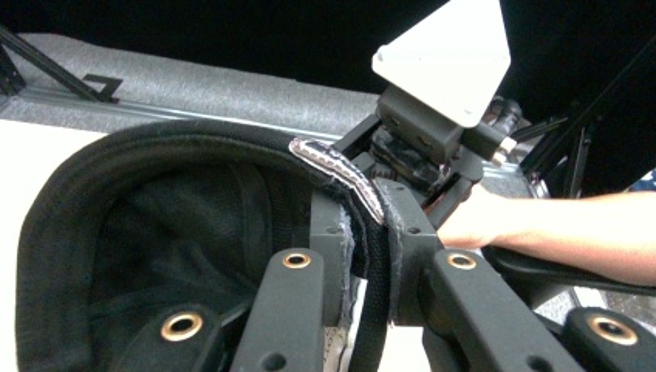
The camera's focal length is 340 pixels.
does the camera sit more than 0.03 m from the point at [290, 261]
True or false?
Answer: true
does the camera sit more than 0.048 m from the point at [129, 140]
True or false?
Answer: true
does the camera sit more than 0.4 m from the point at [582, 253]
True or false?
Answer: false
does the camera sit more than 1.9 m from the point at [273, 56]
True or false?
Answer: false
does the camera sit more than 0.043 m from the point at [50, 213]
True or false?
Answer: true
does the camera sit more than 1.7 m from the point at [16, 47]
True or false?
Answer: false
